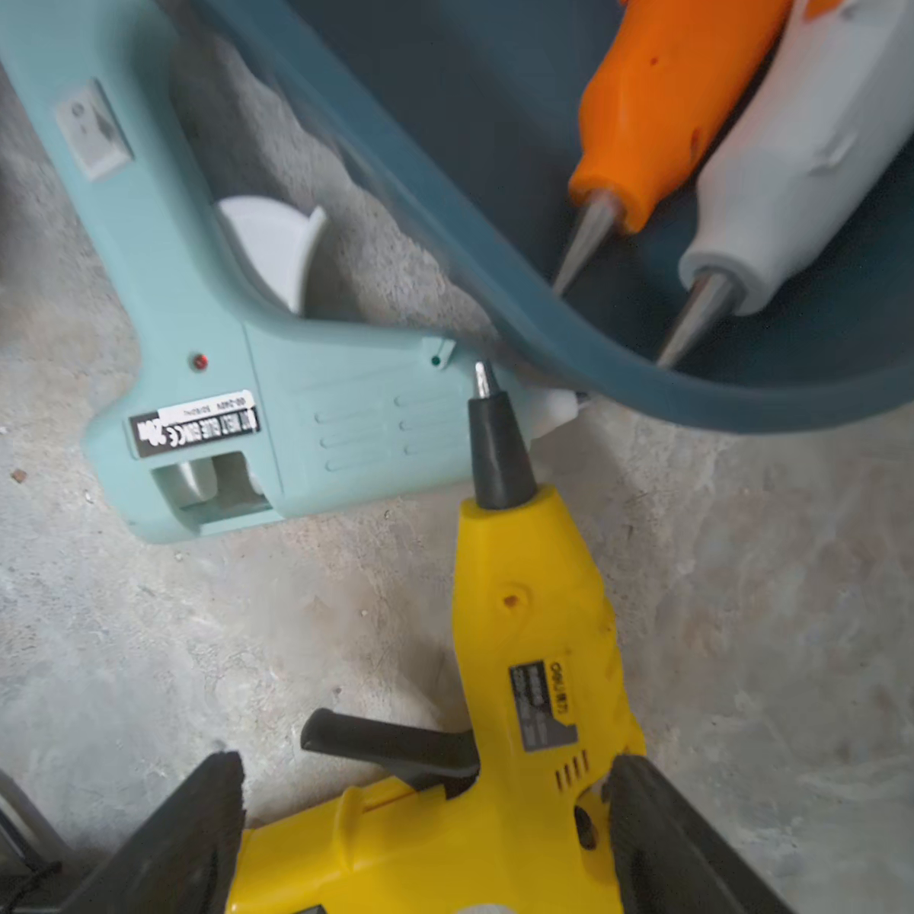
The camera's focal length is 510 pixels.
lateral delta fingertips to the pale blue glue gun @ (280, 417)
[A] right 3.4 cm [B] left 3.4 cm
B
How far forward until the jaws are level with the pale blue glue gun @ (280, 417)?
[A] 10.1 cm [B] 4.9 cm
B
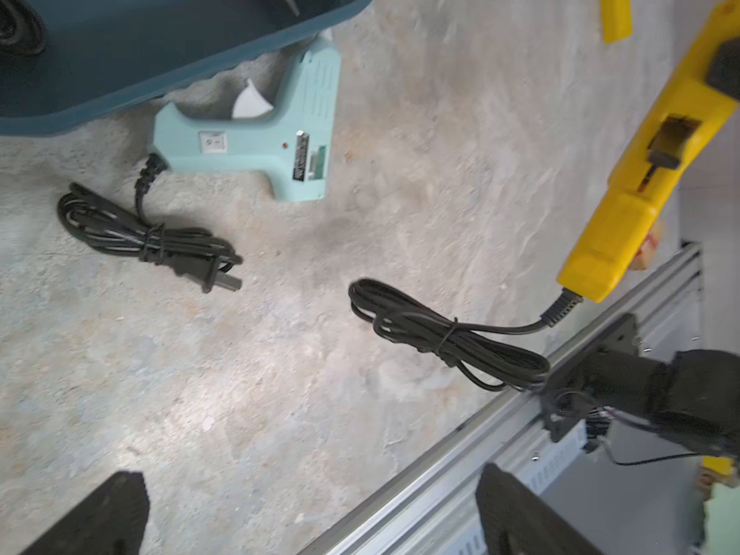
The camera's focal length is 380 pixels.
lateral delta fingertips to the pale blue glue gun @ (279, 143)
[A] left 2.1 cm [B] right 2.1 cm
A
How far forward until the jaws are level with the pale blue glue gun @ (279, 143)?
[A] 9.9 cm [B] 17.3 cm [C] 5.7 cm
B
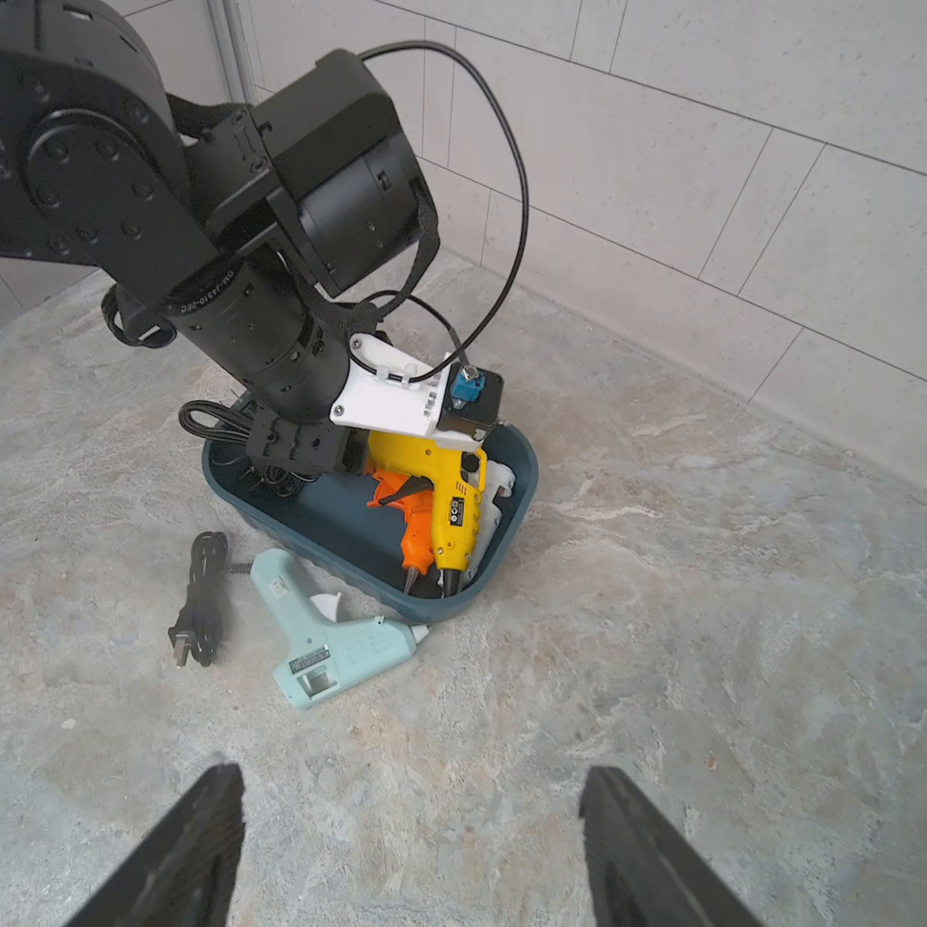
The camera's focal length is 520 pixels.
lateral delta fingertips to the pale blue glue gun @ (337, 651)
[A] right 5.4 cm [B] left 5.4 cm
B
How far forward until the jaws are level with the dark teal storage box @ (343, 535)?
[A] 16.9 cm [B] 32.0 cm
B
